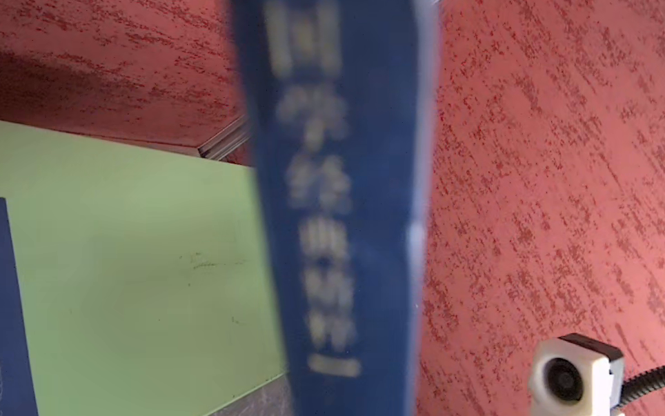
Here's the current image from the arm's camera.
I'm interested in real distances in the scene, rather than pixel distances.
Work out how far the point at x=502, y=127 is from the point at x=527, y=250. Straight line: 19.2 cm.
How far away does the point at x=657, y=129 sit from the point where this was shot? Somewhere near 65.6 cm.
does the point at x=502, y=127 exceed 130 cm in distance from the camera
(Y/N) N
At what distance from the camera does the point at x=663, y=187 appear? 65.8 cm, roughly.
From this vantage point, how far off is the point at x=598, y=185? Close to 69.5 cm.
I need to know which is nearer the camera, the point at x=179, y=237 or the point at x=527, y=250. Going with the point at x=179, y=237.
